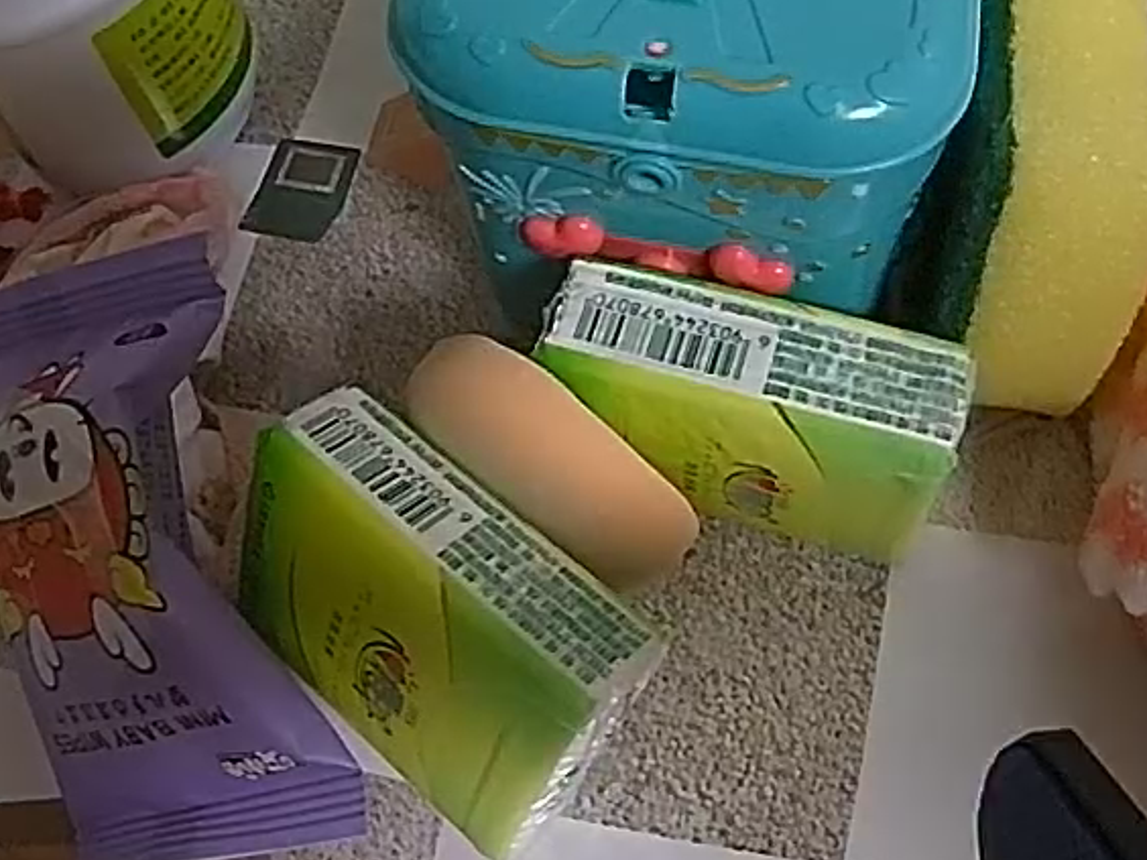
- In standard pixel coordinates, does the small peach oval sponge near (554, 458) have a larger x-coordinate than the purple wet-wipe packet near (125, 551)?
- yes
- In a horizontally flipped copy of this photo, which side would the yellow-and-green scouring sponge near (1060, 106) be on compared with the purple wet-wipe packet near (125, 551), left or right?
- left
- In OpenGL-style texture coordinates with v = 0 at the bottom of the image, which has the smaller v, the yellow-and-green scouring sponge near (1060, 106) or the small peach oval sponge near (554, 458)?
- the small peach oval sponge
